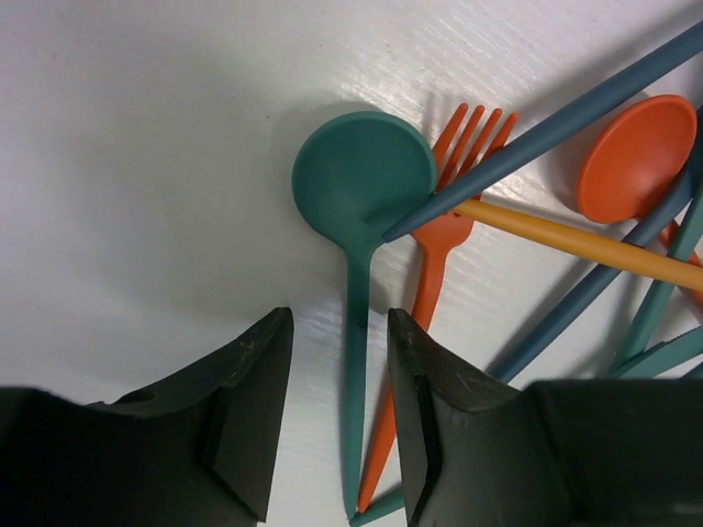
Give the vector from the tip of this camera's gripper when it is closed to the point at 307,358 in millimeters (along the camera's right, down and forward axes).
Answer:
(-11, 16, 8)

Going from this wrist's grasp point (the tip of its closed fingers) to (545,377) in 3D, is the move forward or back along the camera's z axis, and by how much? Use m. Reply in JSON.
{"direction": "forward", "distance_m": 0.030}

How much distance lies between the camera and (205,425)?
6.4cm

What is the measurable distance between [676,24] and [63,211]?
18.9 centimetres

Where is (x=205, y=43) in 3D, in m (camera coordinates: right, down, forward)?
(-0.039, -0.060, 0.113)

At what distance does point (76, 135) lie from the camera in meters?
0.119

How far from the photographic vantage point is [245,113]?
12.1 cm

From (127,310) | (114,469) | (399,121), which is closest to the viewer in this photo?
(114,469)

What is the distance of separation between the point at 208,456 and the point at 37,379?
123 millimetres

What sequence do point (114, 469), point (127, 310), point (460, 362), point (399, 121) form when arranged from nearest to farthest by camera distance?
1. point (114, 469)
2. point (460, 362)
3. point (399, 121)
4. point (127, 310)

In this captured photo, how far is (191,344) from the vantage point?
0.150 meters

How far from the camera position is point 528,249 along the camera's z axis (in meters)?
0.149

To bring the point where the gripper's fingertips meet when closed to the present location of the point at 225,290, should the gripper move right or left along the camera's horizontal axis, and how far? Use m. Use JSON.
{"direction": "left", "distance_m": 0.037}

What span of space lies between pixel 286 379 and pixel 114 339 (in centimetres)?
6.3

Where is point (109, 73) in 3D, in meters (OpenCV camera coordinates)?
(-0.065, -0.052, 0.113)

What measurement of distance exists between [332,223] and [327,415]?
0.268ft

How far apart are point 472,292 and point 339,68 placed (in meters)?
0.087

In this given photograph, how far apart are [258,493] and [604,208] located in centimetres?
13.0

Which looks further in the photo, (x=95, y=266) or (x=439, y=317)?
(x=439, y=317)

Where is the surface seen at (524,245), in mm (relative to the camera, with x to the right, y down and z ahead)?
(59, -8, 148)

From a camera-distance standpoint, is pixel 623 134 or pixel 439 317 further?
pixel 439 317

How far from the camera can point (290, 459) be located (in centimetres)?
17.7

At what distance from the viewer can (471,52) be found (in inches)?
4.76

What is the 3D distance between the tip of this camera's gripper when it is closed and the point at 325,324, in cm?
0.6

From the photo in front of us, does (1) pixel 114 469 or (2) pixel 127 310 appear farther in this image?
(2) pixel 127 310

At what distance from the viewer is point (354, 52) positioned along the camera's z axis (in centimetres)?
11.8

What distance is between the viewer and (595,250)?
0.137 meters
